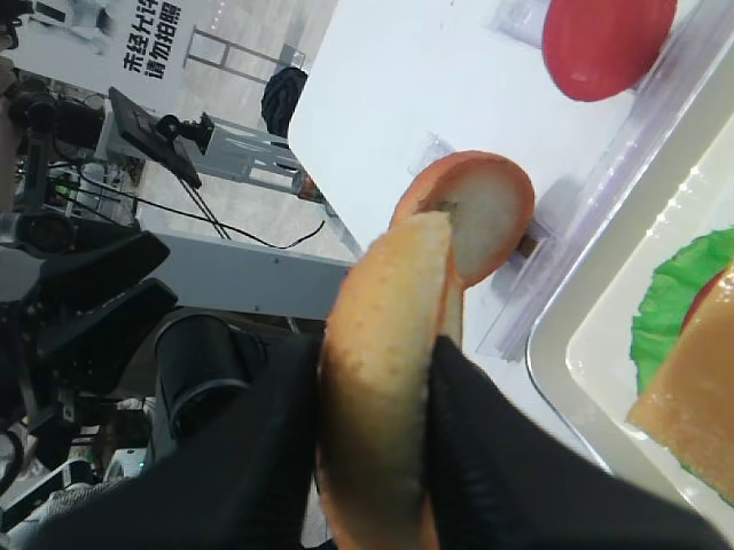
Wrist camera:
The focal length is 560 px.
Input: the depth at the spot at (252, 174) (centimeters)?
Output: It's about 145.8 cm away.
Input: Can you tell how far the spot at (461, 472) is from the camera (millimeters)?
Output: That's 80 mm.
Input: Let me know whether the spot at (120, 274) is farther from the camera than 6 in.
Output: yes
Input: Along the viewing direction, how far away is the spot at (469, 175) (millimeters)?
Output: About 321 mm.
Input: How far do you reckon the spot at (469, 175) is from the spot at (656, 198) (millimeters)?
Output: Straight line: 98 mm.
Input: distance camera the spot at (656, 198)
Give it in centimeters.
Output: I'd say 29.7 cm.
